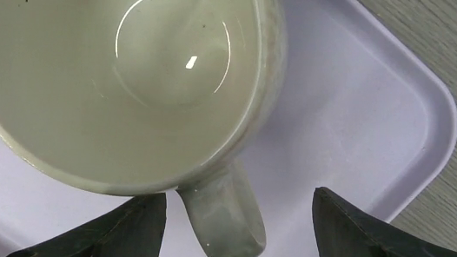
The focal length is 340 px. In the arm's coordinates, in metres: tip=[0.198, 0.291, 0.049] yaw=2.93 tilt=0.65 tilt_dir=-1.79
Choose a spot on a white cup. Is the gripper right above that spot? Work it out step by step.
White cup: at (127, 60)
Spot straight below the gripper: (237, 194)
Gap right in the picture ≈ -0.046 m
Gap up in the picture ≈ 0.058 m
Picture right, in the arm's axes = (cos(yaw), sin(yaw)) = (cos(2.93), sin(2.93)) = (-0.978, 0.210)
Picture up, in the arm's axes = (-sin(yaw), cos(yaw)) = (-0.210, -0.978)
Move = gap right · picture right + gap up · picture up = -0.046 · (-0.978, 0.210) + 0.058 · (-0.210, -0.978) = (0.033, -0.066) m
Goal = tip + move = (0.198, 0.291) + (0.033, -0.066) = (0.231, 0.225) m
Length of the move = √(0.033² + (-0.066)²) = 0.074 m
Lined up (within 0.02 m)? 0.074 ≥ 0.02, so no
